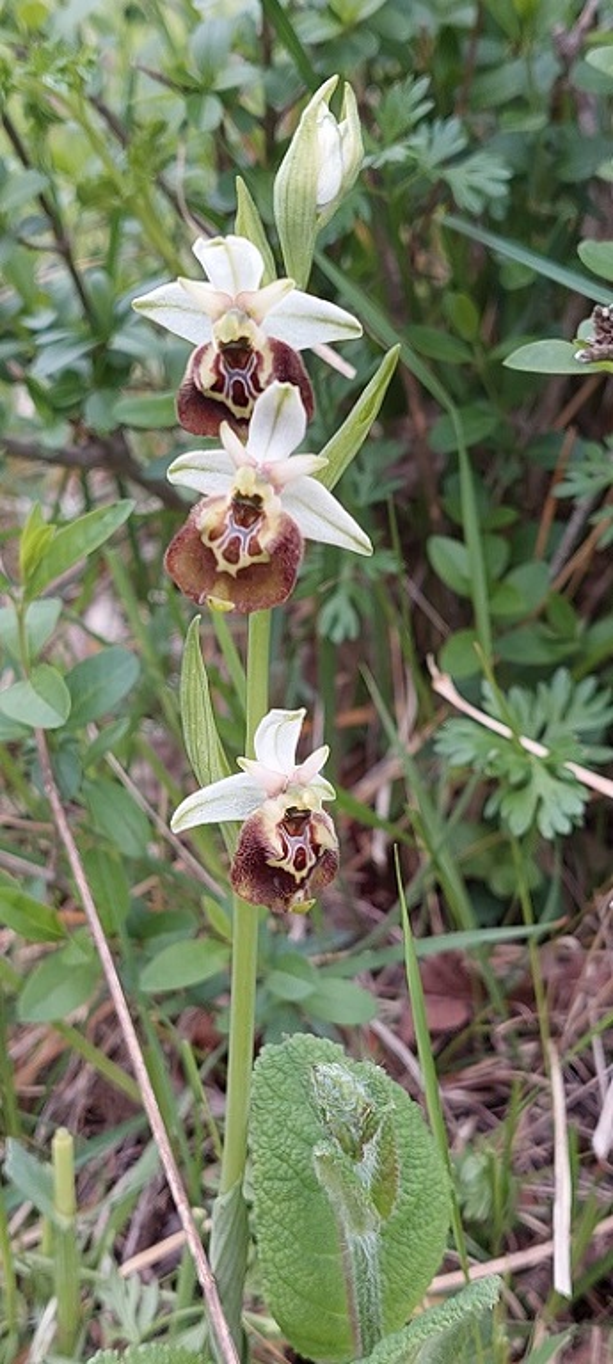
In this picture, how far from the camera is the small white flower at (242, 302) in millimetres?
About 239 millimeters
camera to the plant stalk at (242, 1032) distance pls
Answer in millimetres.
About 259 millimeters
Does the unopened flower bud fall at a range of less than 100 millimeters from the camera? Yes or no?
No
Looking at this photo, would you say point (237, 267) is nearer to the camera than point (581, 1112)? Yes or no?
Yes
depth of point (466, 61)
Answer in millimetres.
About 339 millimeters
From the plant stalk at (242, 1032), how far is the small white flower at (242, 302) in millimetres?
About 87 millimeters
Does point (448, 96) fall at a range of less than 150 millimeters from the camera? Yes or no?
No
